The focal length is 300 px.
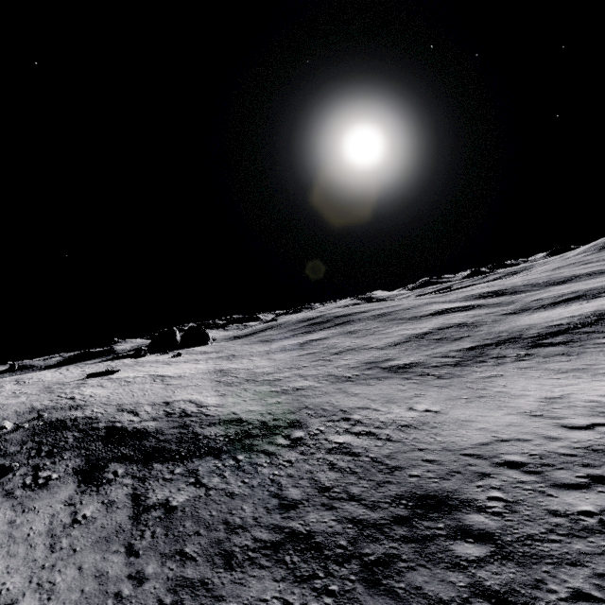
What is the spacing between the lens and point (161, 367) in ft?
187

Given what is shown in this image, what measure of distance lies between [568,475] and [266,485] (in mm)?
13698

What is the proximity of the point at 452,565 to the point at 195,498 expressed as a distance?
510 inches

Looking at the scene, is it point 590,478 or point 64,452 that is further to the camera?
point 64,452

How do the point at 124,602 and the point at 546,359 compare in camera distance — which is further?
the point at 546,359

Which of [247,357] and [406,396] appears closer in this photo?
[406,396]

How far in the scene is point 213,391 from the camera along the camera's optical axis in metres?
35.8

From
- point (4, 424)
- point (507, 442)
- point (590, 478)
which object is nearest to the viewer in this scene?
point (590, 478)

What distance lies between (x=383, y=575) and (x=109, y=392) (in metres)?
37.2

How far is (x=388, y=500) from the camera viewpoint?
13250mm

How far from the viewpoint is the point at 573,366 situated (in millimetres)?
22969

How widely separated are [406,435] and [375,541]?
7894 mm

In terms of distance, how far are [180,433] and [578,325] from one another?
40.2 metres

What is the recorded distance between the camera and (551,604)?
7.88 meters

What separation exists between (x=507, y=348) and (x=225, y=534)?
30833 millimetres

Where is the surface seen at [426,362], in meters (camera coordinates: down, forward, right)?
(6.54, 32.94, 13.54)

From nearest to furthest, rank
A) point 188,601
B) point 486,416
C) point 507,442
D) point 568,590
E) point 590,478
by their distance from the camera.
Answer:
point 568,590 < point 188,601 < point 590,478 < point 507,442 < point 486,416

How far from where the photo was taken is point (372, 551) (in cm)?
1095

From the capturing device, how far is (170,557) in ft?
42.6

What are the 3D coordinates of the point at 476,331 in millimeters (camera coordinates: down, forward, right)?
(3947, 41406, 23873)

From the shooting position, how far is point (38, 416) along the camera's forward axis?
97.7 feet

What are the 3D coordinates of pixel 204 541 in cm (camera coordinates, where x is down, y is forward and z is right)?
(1063, 1347, -436)

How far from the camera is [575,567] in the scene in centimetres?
860
